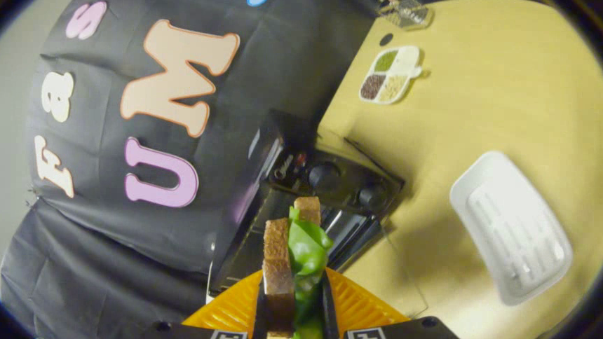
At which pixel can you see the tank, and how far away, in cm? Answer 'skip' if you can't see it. skip
